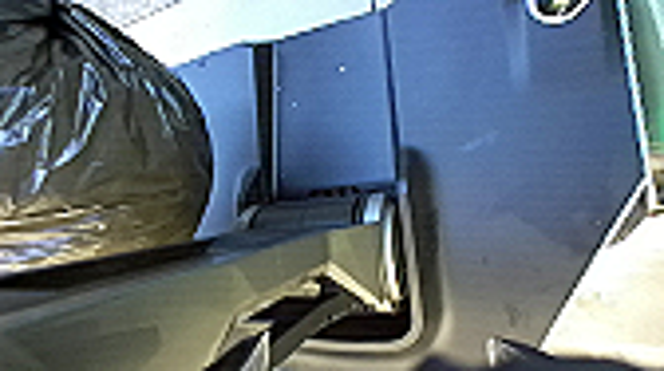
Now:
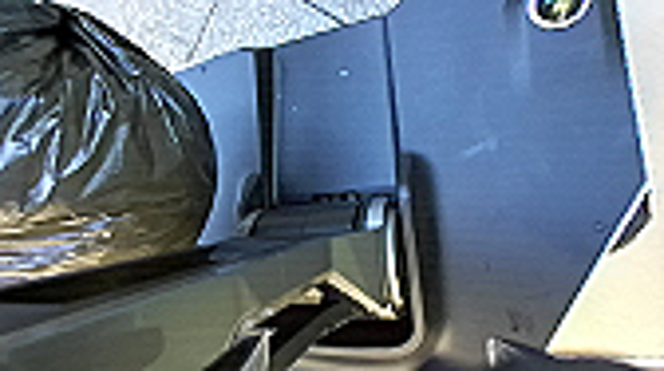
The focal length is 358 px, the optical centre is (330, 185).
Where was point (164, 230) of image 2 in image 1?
[160, 223]
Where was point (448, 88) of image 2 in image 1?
[447, 84]
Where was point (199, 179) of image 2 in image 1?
[195, 171]
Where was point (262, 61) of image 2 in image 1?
[261, 57]
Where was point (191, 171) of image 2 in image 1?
[187, 163]
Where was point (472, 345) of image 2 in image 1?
[469, 339]
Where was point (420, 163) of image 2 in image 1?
[419, 159]
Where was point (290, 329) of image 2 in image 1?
[287, 321]
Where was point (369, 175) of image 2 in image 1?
[368, 171]
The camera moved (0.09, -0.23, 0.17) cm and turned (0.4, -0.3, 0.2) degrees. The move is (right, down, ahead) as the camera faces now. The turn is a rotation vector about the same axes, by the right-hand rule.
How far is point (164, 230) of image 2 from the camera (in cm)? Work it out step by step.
In image 1: (160, 223)
Lens distortion: small
Without the rotation = (160, 223) rotated by (-0.4, 0.3, -0.2) degrees = (162, 226)
Shift in y = 226 − 230 = -4 px, too small to triangulate
Depth by eye ≈ 29.4 cm
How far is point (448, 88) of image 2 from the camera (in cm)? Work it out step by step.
In image 1: (447, 84)
Lens distortion: small
Without the rotation = (447, 84) rotated by (-0.4, 0.3, -0.2) degrees = (448, 86)
Shift in y = 86 − 88 = -2 px, too small to triangulate
Depth by eye ≈ 41.1 cm
